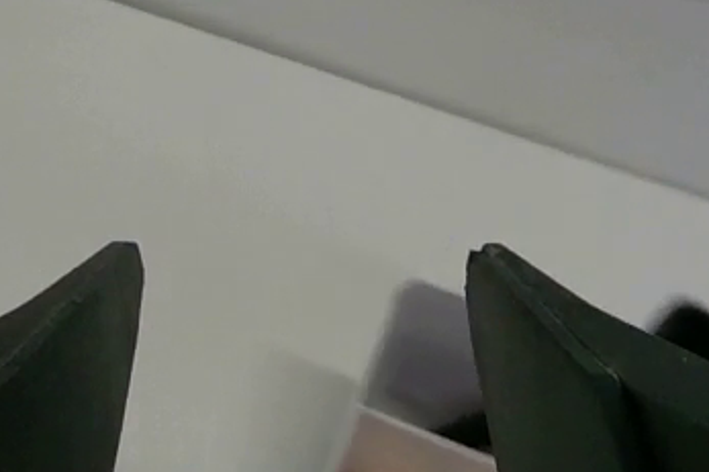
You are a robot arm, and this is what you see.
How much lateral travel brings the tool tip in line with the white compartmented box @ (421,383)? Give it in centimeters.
right 4.8 cm
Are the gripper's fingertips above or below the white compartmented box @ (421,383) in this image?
above
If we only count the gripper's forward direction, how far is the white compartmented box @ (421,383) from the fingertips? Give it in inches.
2.6 in
